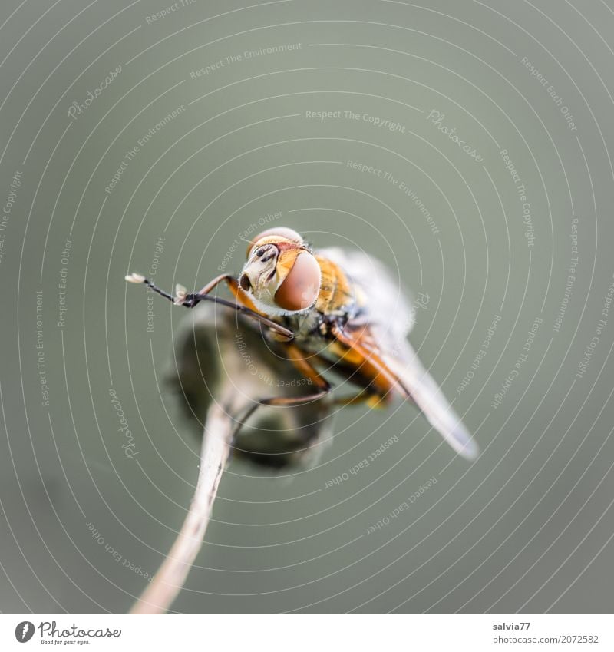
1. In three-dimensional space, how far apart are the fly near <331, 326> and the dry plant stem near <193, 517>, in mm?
9
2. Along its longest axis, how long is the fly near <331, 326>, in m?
0.014
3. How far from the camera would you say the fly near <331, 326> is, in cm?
3.4
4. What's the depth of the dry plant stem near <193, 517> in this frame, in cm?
2.9
